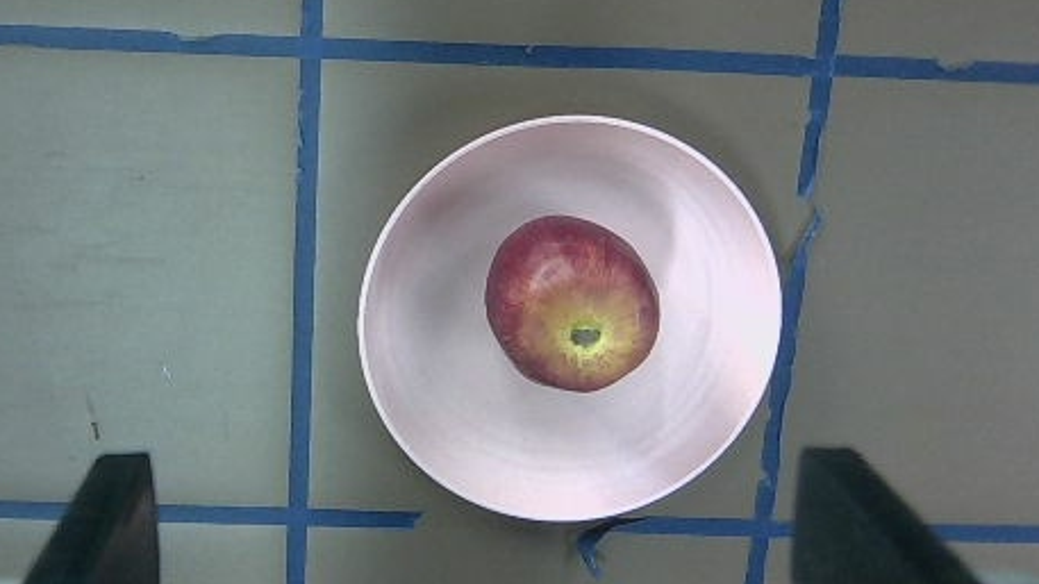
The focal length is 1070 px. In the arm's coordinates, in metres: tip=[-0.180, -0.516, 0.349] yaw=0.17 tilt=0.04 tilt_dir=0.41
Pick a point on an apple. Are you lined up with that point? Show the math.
Apple: pixel (571, 303)
Spot straight below the gripper: (408, 157)
Gap right in the image ≈ 0.064 m
Gap up in the image ≈ -0.052 m
Image right, in the arm's axes = (cos(yaw), sin(yaw)) = (cos(0.17), sin(0.17)) = (0.986, 0.169)
Image up, in the arm's axes = (-sin(yaw), cos(yaw)) = (-0.169, 0.986)
Move = gap right * image right + gap up * image up = 0.064 * (0.986, 0.169) + (-0.052) * (-0.169, 0.986) = (0.072, -0.040) m
Goal = tip + move = (-0.180, -0.516) + (0.072, -0.040) = (-0.108, -0.556) m
Length of the move = sqrt(0.072^2 + (-0.040)^2) = 0.082 m
Lined up (within 0.02 m)? 0.082 >= 0.02, so no
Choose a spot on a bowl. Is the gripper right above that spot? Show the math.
Bowl: pixel (530, 451)
Spot straight below the gripper: (408, 157)
Gap right in the image ≈ 0.057 m
Gap up in the image ≈ -0.146 m
Image right, in the arm's axes = (cos(yaw), sin(yaw)) = (cos(0.17), sin(0.17)) = (0.986, 0.169)
Image up, in the arm's axes = (-sin(yaw), cos(yaw)) = (-0.169, 0.986)
Move = gap right * image right + gap up * image up = 0.057 * (0.986, 0.169) + (-0.146) * (-0.169, 0.986) = (0.081, -0.134) m
Goal = tip + move = (-0.180, -0.516) + (0.081, -0.134) = (-0.099, -0.650) m
Length of the move = sqrt(0.081^2 + (-0.134)^2) = 0.157 m
Lined up (within 0.02 m)? 0.157 >= 0.02, so no
